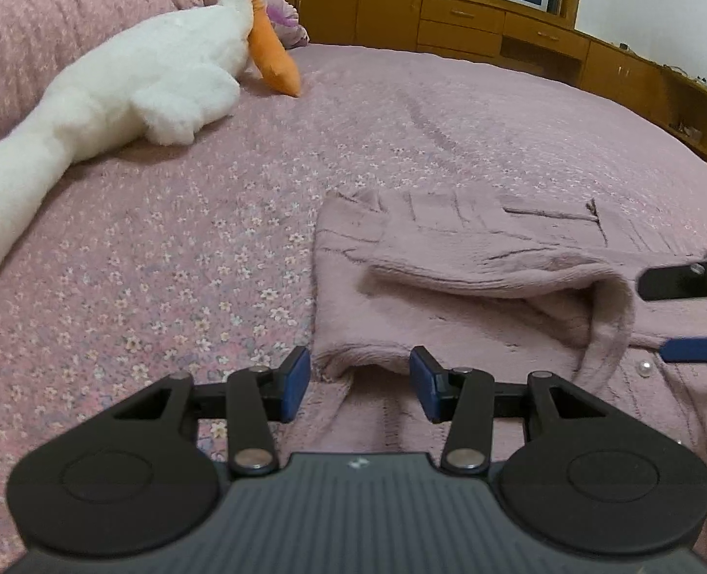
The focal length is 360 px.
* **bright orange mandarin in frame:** False.
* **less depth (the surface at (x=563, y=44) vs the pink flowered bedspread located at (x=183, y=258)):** The pink flowered bedspread located at (x=183, y=258).
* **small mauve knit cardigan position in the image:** (x=476, y=278)
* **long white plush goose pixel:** (x=124, y=88)
